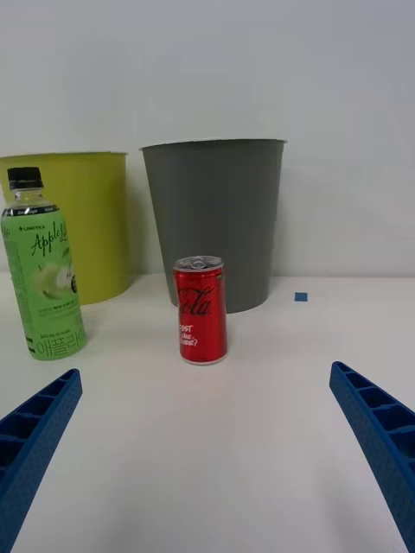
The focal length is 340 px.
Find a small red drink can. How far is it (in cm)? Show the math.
Pixel: (201, 311)
Edges: (197, 256), (204, 363)
Span in the image = √((204 − 197)² + (363 − 256)²) = 107 px
Actual span ≈ 11.2 cm
Depth = focal length × actual span / span in the image = 340 × 11.2 / 107 = 35.6 cm
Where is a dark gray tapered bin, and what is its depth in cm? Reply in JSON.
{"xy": [217, 217], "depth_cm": 42.9}
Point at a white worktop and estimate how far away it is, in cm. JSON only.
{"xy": [258, 448], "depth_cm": 24.7}
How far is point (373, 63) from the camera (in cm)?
50.2
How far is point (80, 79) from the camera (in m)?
0.580
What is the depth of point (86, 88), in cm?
58.3
